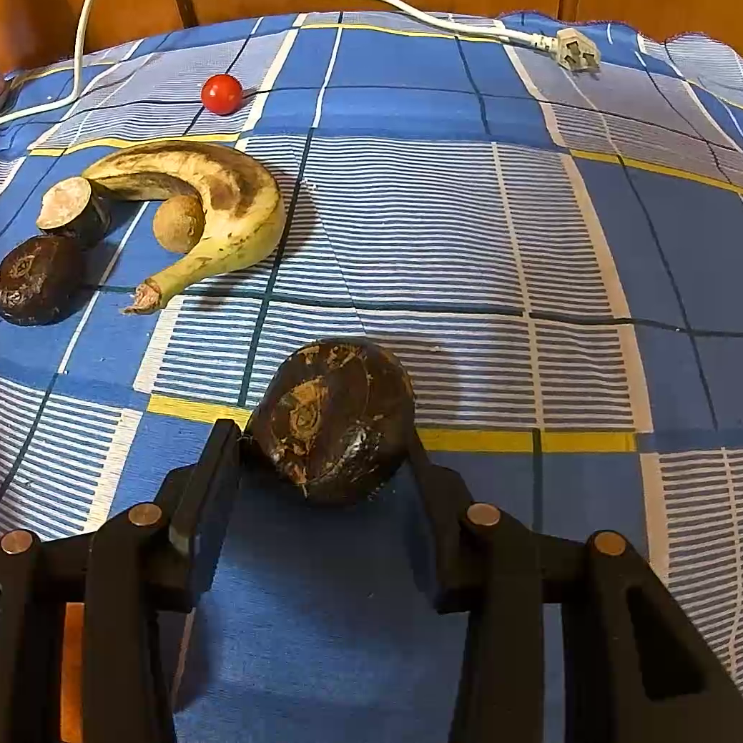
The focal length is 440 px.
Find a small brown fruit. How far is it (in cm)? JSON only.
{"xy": [178, 222], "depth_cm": 16.8}
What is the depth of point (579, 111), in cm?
21.4
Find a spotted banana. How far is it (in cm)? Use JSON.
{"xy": [215, 204], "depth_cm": 16.3}
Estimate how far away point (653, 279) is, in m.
0.143
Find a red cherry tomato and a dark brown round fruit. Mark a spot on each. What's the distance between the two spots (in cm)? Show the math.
Red cherry tomato: at (221, 94), depth: about 23.5 cm
Dark brown round fruit: at (333, 419), depth: about 10.1 cm
Difference in the image plane: about 16.6 cm
Depth difference = 23.5 - 10.1 = 13.4 cm
Total distance = sqrt(difference in the image plane^2 + depth difference^2) = sqrt(16.6^2 + 13.4^2) = 21.3 cm
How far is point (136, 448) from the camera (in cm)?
13.0
